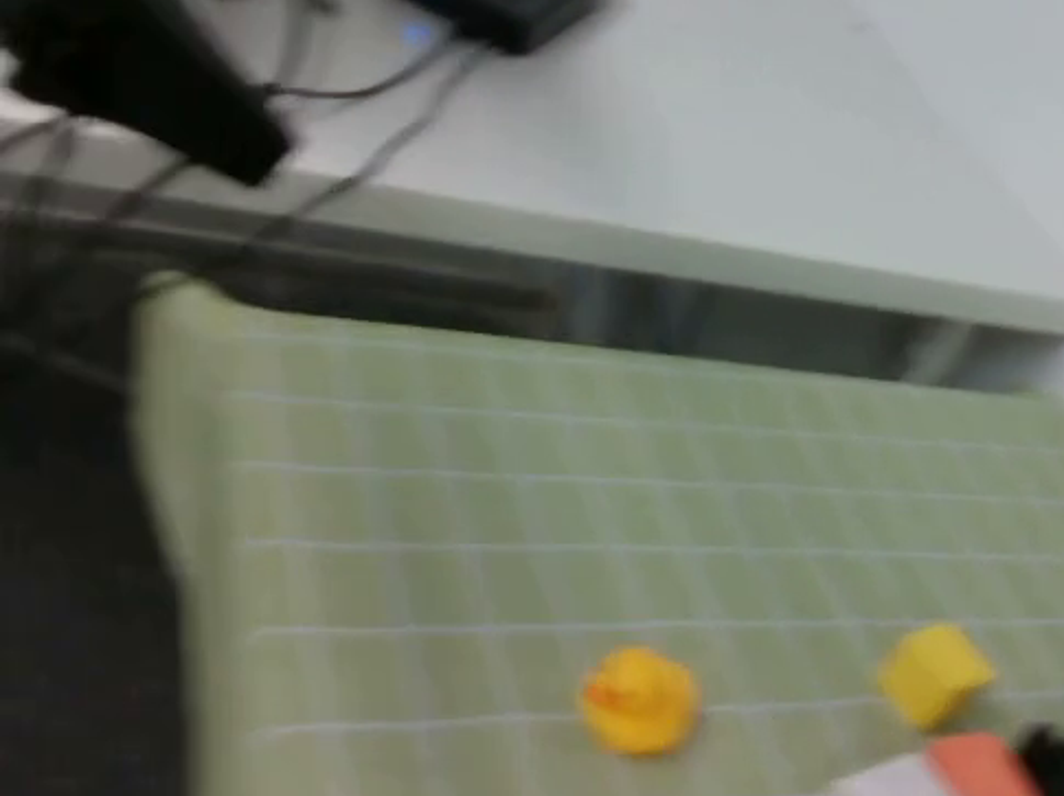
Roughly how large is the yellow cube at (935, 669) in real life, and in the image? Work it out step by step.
True size: about 4.9 cm
Opposite edges: (894, 705), (971, 639)
Size in pixels = sqrt((971 - 894)^2 + (705 - 639)^2) = 101 px
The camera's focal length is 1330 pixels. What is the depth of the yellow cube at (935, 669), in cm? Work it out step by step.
Depth = focal length * true size / size in pixels = 1330 * 4.9 / 101 = 64.5 cm
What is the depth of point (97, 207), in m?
0.735
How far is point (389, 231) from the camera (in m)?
0.791
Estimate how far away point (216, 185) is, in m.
0.742
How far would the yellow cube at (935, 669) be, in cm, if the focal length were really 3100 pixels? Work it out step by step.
Depth = focal length * true size / size in pixels = 3100 * 4.9 / 101 = 150.4 cm
